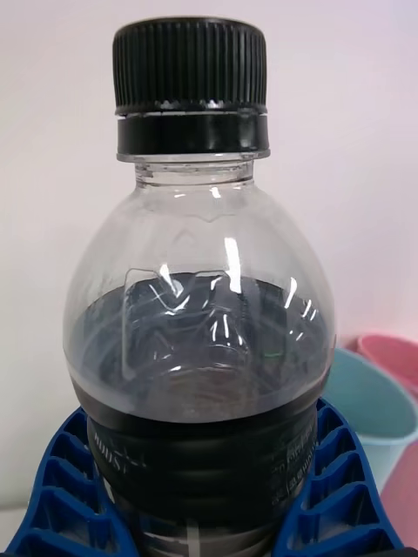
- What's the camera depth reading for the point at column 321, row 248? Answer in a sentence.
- It's 37.9 centimetres away.
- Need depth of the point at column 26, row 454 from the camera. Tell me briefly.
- Around 34.9 centimetres.
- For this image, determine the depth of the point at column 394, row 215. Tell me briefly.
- 39.7 centimetres.
